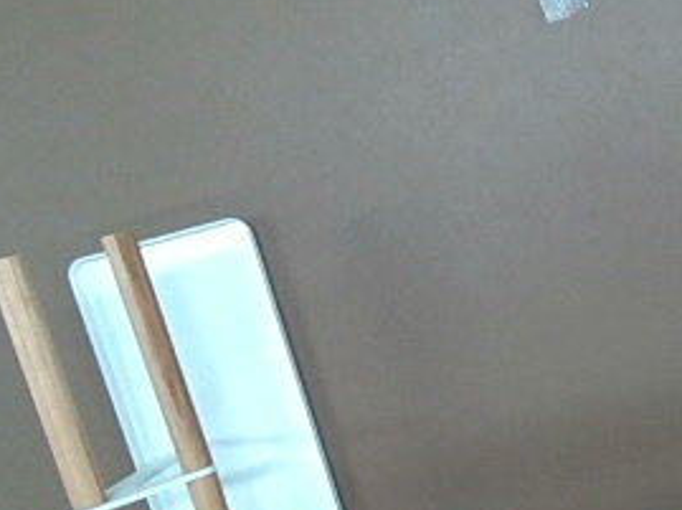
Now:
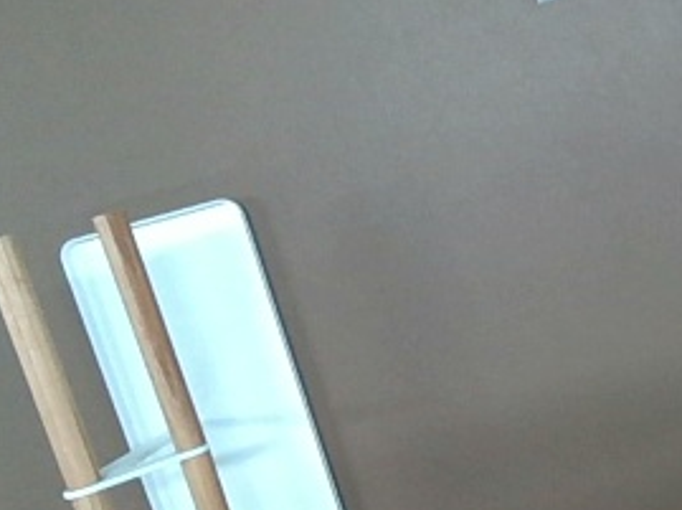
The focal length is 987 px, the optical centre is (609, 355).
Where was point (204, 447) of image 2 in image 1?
[210, 468]
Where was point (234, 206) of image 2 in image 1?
[243, 225]
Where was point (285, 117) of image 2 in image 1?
[294, 137]
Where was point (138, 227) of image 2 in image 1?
[146, 246]
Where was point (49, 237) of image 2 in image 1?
[57, 256]
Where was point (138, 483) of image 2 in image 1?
[144, 504]
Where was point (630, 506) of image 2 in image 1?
out of view
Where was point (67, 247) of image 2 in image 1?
[74, 266]
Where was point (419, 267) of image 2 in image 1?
[427, 287]
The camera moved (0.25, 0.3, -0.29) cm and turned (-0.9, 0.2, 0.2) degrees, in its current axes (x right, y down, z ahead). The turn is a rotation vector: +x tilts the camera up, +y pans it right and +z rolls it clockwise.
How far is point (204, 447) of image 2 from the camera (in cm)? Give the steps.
In image 1: (210, 468)
Lens distortion: small
Without the rotation = (210, 468) rotated by (0.9, -0.2, -0.2) degrees = (207, 454)
Parallax in y = 454 - 447 = 7 px, too small to triangulate
Depth ≈ 48.4 cm
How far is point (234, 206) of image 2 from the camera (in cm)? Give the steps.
In image 1: (243, 225)
Lens distortion: small
Without the rotation = (243, 225) rotated by (0.9, -0.2, -0.2) degrees = (238, 210)
Parallax in x = 238 - 234 = 4 px, too small to triangulate
Depth ≈ 55.4 cm
